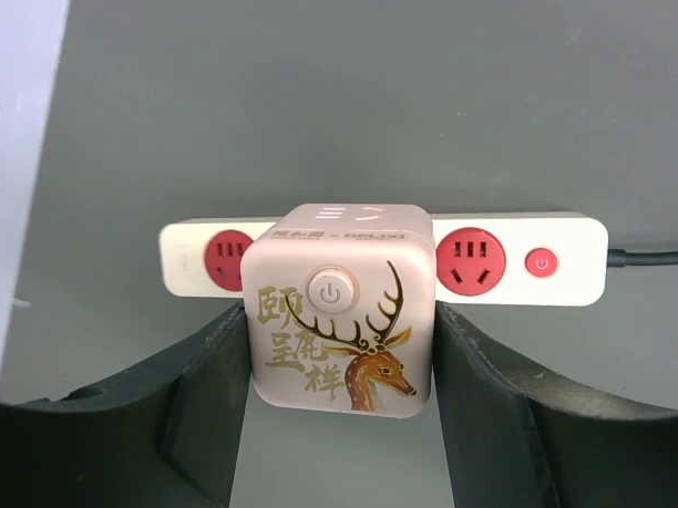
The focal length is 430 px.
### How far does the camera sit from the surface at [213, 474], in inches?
3.9in

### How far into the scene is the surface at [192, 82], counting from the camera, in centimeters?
26.8cm

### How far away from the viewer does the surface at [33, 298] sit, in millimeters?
322mm

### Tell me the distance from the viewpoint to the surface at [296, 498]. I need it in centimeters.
30.6cm

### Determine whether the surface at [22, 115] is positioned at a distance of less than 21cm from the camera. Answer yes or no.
no

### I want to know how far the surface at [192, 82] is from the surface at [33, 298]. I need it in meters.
0.204m

